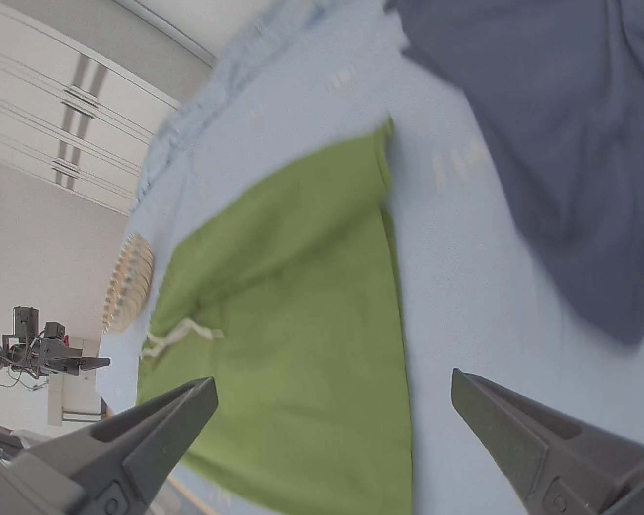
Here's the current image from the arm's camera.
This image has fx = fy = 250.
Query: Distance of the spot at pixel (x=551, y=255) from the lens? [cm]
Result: 12.4 cm
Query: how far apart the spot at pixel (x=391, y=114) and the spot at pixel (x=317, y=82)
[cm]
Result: 19.2 cm
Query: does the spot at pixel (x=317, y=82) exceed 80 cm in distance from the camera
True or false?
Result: false
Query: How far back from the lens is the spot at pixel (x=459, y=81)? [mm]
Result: 189 mm
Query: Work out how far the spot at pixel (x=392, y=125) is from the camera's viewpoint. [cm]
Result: 23.7 cm
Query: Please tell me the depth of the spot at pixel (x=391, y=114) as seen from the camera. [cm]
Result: 24.7 cm
